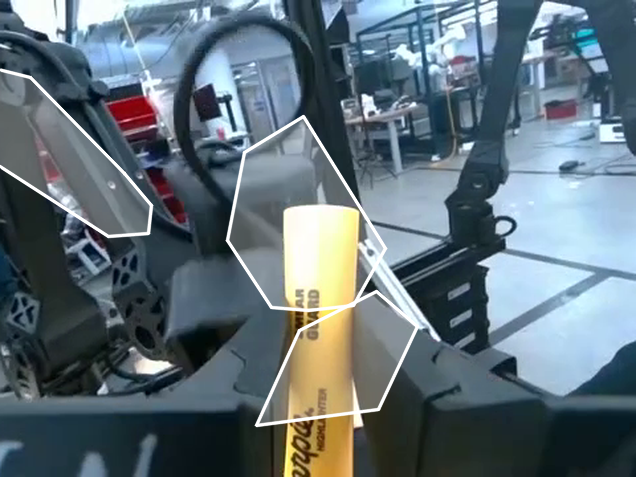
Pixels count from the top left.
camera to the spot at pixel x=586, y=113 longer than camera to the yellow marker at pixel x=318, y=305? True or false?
True

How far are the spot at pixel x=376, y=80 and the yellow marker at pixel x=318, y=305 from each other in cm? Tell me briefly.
Best guess: 500.5 centimetres.

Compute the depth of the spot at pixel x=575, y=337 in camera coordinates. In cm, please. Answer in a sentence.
Its depth is about 183.2 centimetres.

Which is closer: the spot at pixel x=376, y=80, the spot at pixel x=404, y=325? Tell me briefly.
The spot at pixel x=404, y=325.

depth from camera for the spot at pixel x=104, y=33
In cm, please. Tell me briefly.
Around 397.4 centimetres.

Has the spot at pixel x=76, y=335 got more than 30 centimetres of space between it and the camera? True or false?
True

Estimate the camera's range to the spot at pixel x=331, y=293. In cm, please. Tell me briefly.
Roughly 9.7 centimetres.

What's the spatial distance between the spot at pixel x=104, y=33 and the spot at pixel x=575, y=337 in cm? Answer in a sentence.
My estimate is 447.4 centimetres.

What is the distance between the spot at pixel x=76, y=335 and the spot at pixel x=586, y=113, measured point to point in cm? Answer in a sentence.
They're about 549.5 centimetres apart.

